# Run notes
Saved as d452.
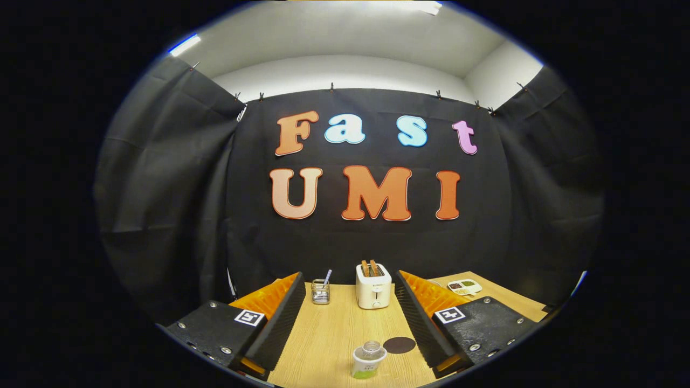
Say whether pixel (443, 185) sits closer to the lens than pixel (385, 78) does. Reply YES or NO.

YES

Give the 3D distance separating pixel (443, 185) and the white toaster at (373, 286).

695 mm

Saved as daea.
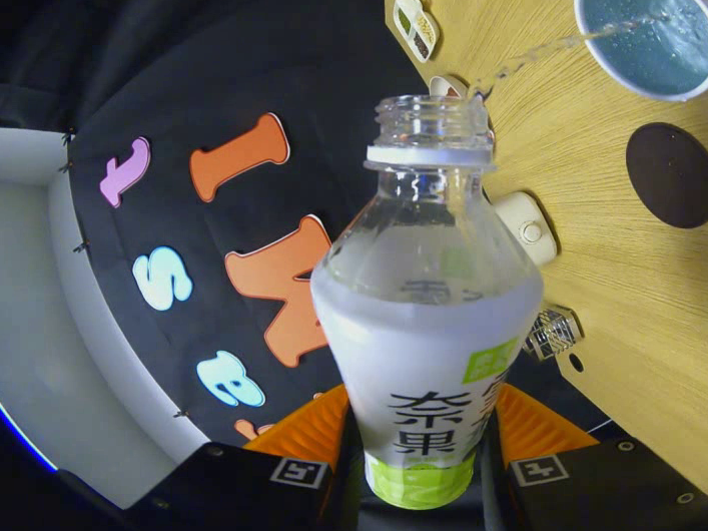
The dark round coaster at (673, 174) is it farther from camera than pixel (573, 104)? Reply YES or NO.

NO

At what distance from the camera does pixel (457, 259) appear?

69 mm

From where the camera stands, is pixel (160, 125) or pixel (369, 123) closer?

pixel (369, 123)

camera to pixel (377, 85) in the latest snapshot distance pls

657 mm

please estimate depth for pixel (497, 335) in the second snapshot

65 mm

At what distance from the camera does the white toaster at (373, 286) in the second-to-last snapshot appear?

522 mm

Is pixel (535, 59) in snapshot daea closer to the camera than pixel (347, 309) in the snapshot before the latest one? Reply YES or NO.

YES

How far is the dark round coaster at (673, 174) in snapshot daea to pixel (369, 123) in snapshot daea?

639 mm

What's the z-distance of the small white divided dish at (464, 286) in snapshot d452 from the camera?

599 mm

